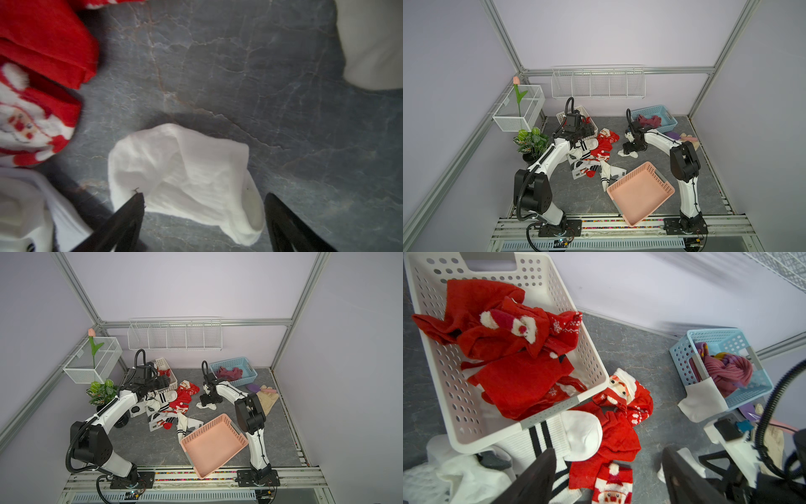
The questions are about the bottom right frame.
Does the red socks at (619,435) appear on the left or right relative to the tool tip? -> Right
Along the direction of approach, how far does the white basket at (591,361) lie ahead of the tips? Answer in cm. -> Approximately 19.3 centimeters
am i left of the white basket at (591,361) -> Nope
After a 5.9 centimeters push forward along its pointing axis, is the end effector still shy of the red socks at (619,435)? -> Yep
